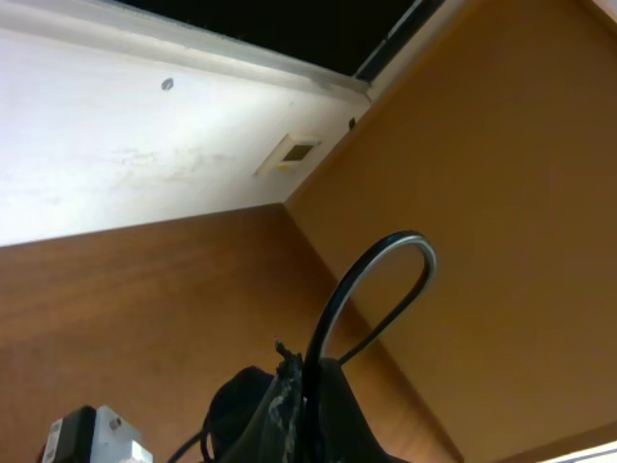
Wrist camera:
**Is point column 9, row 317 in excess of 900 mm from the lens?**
no

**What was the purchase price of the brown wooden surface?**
The price of the brown wooden surface cannot be determined from the photo.

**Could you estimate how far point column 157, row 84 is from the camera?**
approx. 544 mm

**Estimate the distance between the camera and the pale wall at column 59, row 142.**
approx. 528 mm

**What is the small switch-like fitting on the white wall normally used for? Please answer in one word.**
Switching

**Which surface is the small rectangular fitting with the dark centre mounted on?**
The small rectangular fitting is mounted on the white wall.

